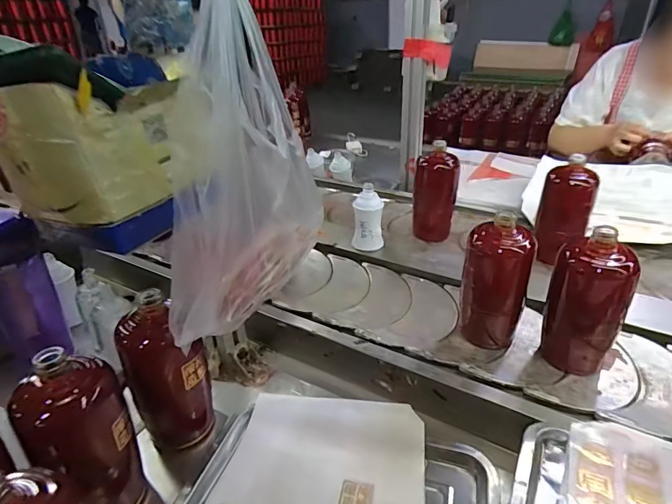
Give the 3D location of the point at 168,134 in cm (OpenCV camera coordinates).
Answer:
(-14.4, -10.1, 36.9)

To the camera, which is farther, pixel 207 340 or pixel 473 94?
pixel 473 94

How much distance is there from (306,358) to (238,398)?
0.136m

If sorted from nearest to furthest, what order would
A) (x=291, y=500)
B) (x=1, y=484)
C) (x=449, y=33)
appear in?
(x=1, y=484) < (x=291, y=500) < (x=449, y=33)

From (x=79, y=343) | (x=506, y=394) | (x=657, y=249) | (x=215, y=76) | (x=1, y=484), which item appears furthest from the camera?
(x=657, y=249)

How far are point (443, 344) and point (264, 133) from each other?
0.374 m

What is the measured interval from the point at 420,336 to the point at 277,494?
0.894ft

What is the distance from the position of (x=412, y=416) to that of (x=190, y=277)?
11.28 inches

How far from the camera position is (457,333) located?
2.021ft

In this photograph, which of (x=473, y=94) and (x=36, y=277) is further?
(x=473, y=94)

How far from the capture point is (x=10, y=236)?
1.631 feet

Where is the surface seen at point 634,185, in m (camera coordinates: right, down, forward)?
(0.661, -0.148, 0.949)

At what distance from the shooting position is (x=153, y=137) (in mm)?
355

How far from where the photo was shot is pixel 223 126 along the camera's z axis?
359 millimetres

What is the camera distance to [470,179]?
1.176 m

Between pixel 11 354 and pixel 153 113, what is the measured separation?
450mm

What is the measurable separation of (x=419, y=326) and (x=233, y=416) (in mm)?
281

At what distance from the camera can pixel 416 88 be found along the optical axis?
94.3 centimetres

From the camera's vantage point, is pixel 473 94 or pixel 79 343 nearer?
pixel 79 343

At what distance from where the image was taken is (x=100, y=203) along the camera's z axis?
332 millimetres

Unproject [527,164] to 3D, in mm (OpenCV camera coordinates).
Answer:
(546, -251, 1222)

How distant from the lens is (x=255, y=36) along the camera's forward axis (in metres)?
0.371

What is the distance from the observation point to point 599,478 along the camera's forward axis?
39.5cm
